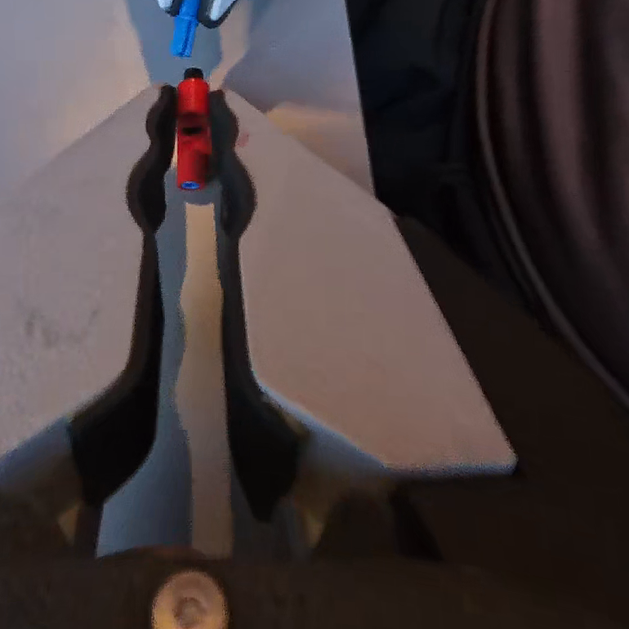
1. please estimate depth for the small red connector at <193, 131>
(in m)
0.145 metres.
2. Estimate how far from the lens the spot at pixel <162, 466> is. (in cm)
It's roughly 15.5 centimetres from the lens.
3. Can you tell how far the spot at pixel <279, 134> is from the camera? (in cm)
That's 11.0 centimetres.
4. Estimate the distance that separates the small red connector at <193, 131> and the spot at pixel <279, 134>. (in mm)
It's about 42 millimetres.
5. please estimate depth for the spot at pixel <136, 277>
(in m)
0.084 metres, roughly.
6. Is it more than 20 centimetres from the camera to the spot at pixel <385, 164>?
yes
